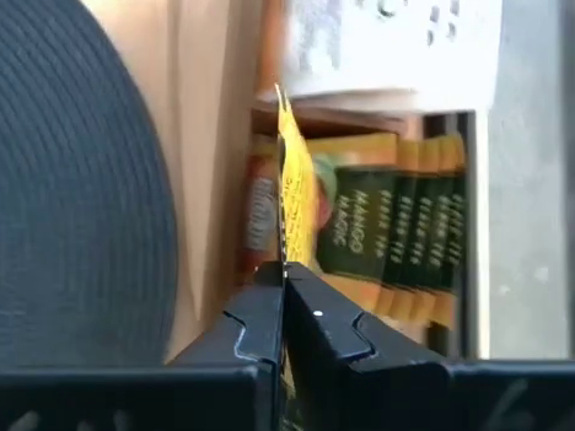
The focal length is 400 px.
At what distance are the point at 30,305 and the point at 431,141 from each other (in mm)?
180

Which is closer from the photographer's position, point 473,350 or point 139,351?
point 139,351

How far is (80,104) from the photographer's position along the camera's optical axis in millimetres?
177

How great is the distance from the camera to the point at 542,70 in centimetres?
133.6

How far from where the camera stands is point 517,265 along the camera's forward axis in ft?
4.253

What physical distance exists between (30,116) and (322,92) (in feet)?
0.427

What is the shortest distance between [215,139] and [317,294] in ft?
0.436

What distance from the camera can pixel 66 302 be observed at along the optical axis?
175mm

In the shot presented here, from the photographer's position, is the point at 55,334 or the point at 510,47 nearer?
the point at 55,334

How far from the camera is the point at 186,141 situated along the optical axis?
19.4cm

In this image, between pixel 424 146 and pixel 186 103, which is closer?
pixel 424 146

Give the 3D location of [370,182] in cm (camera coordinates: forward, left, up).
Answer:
(14.8, -2.9, 1.2)

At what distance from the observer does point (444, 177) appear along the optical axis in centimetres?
14.1

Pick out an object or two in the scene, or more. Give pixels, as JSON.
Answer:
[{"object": "thin yellow-orange tea sachet", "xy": [286, 194]}]

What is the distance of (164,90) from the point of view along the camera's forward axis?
19.1cm

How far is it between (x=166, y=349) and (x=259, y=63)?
13.9 centimetres

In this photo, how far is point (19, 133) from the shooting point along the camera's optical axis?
0.169 meters

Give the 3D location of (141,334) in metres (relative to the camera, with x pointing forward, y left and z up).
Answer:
(0.184, 0.069, -0.056)
